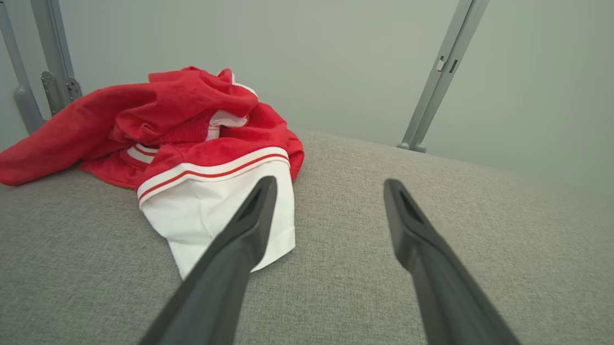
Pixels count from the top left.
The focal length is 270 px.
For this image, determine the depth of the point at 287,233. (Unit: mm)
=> 233 millimetres
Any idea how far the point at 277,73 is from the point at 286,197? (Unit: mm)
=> 540 millimetres
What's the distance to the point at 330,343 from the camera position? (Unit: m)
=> 0.188 metres
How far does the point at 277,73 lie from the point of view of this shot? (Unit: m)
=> 0.704 metres
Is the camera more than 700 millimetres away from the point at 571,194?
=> no
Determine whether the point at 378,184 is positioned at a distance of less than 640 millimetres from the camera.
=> yes
